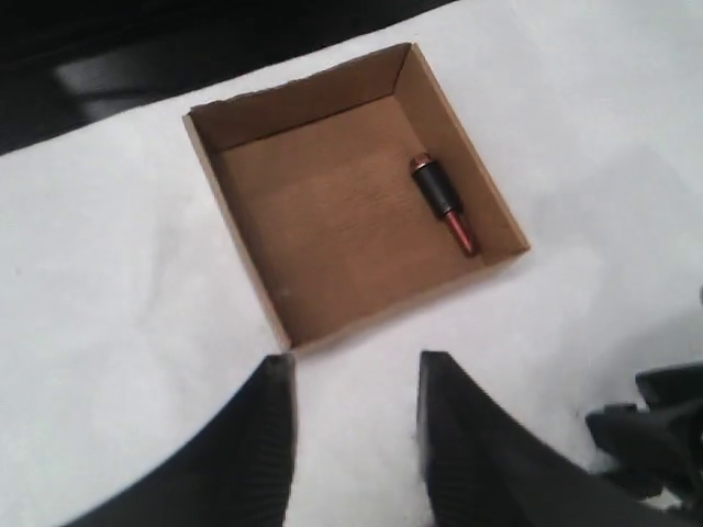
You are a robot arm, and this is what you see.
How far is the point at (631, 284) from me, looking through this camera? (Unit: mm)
362
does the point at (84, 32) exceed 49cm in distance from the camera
nope
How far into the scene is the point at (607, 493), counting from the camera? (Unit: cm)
6.7
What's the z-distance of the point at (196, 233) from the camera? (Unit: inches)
13.6
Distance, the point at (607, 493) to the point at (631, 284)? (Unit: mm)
332
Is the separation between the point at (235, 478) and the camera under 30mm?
nope
